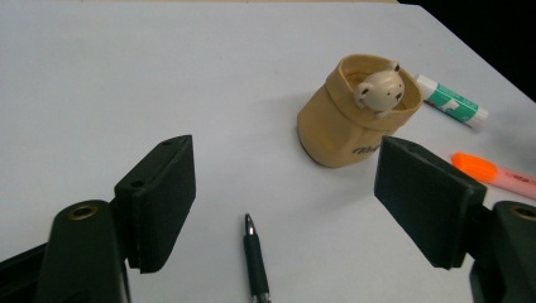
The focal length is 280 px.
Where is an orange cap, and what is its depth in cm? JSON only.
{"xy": [481, 169], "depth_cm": 29.0}
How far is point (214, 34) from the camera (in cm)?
32.2
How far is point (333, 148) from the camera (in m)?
0.229
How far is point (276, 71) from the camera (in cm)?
31.3
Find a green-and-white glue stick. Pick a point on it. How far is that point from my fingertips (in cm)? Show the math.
Where the fingertips would meet: at (291, 169), depth ≈ 11.4 cm
Green-and-white glue stick: at (440, 97), depth ≈ 34.1 cm
Forward = object depth − fingertip depth = 34.1 − 11.4 = 22.7 cm
Right of the fingertips ≈ 20.6 cm
Down from the fingertips ≈ -7.5 cm
Total distance = √(forward² + right² + down²) = √(22.7² + 20.6² + (-7.5)²) = 31.6 cm
